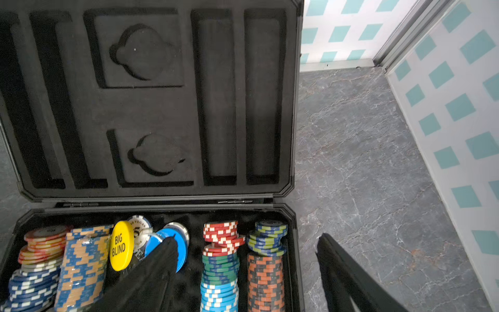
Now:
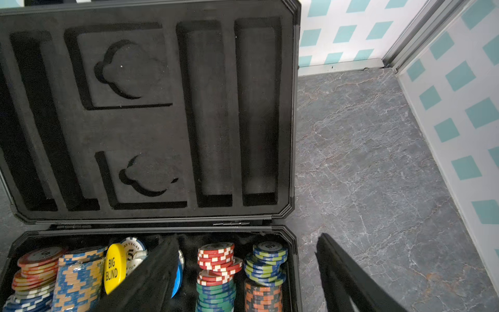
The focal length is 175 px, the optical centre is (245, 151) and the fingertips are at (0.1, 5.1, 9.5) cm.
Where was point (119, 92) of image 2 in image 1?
[132, 73]
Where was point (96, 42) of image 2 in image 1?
[113, 25]
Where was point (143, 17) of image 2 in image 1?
[160, 2]
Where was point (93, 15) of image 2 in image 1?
out of view
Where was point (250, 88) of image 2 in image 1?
[255, 74]
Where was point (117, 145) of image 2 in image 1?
[128, 123]
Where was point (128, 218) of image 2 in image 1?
[135, 196]
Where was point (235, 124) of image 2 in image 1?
[241, 107]
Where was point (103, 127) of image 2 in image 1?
[116, 105]
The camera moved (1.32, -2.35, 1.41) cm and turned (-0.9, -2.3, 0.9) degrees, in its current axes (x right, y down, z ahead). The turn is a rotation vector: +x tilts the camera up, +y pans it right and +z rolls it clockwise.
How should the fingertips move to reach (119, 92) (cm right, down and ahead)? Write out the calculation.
Same point in image 1: (132, 73)
Lens distortion: small
With the camera's turn undone = (132, 73) rotated by (0.9, 2.3, -0.9) degrees = (140, 73)
Shift in x = 140 - 119 = 21 px
Pixels from centre = 140 - 245 = -105 px
Depth = (focal length * move right - pixels from centre * move ahead) / shift = (175 * 1.32 - (-105) * 1.41) / 21 = (231 - (-148.05)) / 21 = 379.05 / 21 = 18.1 cm
Right of the camera ~ -13.1 cm
Down from the camera ~ -5.6 cm
From the fingertips = (right, down, depth) - fingertips = (-13.1, -5.6, 18.1) - (0.1, 5.1, 9.5) = (-13.2, -10.7, 8.6) cm
Between the fingers? no
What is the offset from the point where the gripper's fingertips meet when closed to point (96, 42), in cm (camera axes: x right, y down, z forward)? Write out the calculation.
Same point in image 1: (113, 25)
Lens distortion: small
With the camera's turn undone = (113, 25) rotated by (0.9, 2.3, -0.9) degrees = (120, 27)
Shift in x = 120 - 96 = 24 px
Pixels from centre = 120 - 245 = -125 px
Depth = (focal length * move right - pixels from centre * move ahead) / shift = (175 * 1.32 - (-125) * 1.41) / 24 = (231 - (-176.25)) / 24 = 407.25 / 24 = 17.0 cm
Right of the camera ~ -14.5 cm
Down from the camera ~ -9.9 cm
From the fingertips = (right, down, depth) - fingertips = (-14.5, -9.9, 17.0) - (0.1, 5.1, 9.5) = (-14.6, -15.0, 7.5) cm
Between the fingers? no
